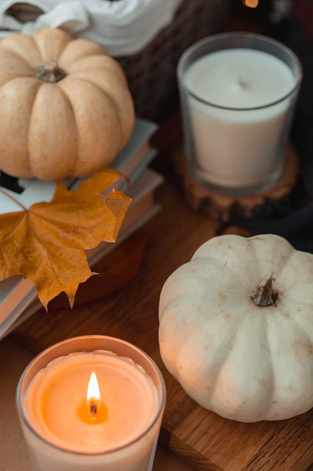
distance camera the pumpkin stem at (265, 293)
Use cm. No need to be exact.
49
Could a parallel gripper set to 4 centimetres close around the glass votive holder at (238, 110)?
nope
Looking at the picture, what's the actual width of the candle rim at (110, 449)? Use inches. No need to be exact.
3
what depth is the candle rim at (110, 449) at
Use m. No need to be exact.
0.44
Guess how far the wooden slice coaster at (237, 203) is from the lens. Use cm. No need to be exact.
68
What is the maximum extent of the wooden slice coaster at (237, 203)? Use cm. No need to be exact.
8
